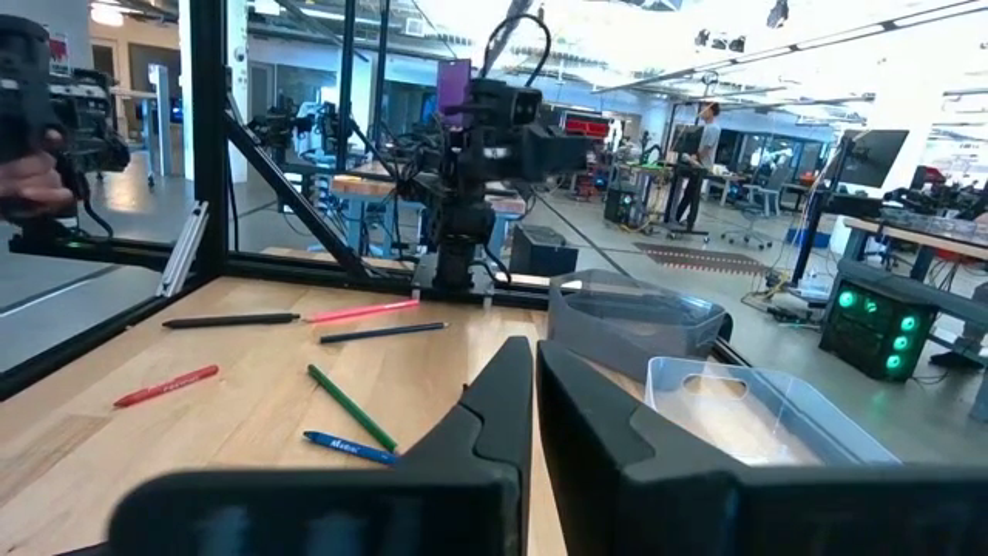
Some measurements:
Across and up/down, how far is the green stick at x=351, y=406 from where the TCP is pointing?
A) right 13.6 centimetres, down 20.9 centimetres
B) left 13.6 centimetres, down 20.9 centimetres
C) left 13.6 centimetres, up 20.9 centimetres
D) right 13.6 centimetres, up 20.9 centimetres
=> B) left 13.6 centimetres, down 20.9 centimetres
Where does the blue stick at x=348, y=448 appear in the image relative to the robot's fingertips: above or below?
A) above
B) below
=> B) below
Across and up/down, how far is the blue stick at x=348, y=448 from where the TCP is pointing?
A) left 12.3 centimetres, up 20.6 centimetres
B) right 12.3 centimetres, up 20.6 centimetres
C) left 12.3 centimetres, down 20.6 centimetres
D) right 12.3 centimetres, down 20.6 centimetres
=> C) left 12.3 centimetres, down 20.6 centimetres
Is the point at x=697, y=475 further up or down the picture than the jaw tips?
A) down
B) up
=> A) down
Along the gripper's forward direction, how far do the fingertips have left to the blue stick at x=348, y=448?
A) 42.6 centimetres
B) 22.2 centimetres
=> B) 22.2 centimetres
